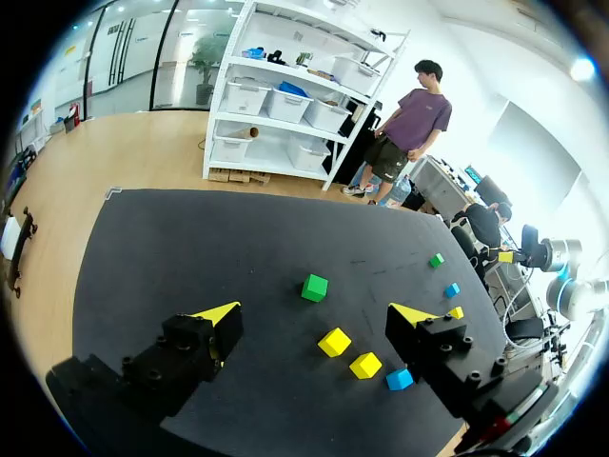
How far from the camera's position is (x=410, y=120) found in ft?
4.01

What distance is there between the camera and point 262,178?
1561mm

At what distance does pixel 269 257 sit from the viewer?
0.33 metres

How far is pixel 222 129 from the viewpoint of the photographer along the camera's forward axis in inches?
49.75

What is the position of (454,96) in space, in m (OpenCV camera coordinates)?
(1.870, -1.808, 1.693)

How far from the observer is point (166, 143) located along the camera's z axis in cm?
145.5

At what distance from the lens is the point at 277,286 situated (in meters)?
0.30

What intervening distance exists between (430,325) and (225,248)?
30.4 centimetres

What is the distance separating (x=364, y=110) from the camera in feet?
4.37

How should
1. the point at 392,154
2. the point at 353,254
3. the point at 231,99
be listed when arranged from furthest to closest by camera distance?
the point at 392,154
the point at 231,99
the point at 353,254

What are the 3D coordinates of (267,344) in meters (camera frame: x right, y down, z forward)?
(-0.061, 0.149, 0.235)

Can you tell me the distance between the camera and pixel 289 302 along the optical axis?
29.0 cm

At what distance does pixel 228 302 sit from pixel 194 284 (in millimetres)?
57

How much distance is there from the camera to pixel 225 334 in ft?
0.27

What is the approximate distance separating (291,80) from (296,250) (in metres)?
1.64

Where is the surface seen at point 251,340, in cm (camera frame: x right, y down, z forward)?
(-8.2, 14.3, 23.0)

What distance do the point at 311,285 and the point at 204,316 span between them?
22.2cm

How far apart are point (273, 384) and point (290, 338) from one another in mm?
73

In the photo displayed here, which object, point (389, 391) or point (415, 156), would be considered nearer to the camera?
point (389, 391)

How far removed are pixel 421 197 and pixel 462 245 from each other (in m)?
1.02

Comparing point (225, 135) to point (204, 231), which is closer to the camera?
point (204, 231)

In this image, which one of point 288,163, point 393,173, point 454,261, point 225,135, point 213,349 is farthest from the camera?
point 288,163

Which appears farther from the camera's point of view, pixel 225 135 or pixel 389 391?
pixel 225 135
